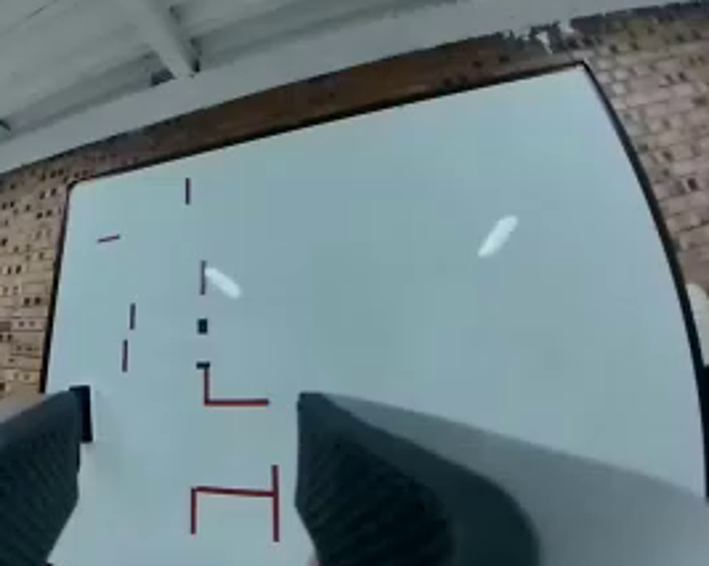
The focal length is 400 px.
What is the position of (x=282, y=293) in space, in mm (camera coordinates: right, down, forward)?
(-119, 20, 690)

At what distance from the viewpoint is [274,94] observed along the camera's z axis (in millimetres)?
1630

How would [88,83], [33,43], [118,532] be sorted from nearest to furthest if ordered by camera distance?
[118,532] < [33,43] < [88,83]

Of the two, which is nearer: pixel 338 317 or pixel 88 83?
pixel 338 317

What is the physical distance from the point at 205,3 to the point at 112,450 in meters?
1.894

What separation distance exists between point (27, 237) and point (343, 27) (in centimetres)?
195.9

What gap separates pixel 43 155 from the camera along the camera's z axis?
67.47 inches

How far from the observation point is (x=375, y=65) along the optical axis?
160.9cm

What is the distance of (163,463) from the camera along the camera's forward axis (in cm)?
63.2

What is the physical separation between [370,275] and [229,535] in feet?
1.558

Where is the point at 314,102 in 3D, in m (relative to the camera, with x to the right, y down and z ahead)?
(-0.130, -0.746, 1.594)

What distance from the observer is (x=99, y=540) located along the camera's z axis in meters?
0.598

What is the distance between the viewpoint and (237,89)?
5.453 ft

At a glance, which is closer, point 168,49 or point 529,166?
point 529,166

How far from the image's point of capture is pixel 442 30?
162.7cm

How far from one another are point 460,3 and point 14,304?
2609mm

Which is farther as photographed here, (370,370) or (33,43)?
(33,43)

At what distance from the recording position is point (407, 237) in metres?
0.695

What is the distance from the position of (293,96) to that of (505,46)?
3.023 feet

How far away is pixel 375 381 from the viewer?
647 millimetres

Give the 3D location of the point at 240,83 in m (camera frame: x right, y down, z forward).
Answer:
(-0.480, -0.923, 1.671)

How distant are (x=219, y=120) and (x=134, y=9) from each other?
2.107 ft

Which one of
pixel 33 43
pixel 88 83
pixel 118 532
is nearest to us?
pixel 118 532
